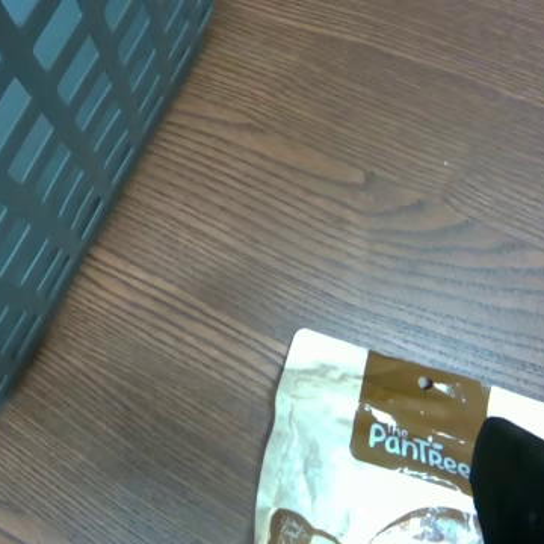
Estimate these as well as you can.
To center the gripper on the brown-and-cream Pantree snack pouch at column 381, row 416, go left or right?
right

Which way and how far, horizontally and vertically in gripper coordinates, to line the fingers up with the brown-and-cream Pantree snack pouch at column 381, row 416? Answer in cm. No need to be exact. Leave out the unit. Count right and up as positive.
(10, -11)

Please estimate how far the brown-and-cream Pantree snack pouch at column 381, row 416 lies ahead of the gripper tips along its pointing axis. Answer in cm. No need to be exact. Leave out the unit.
13

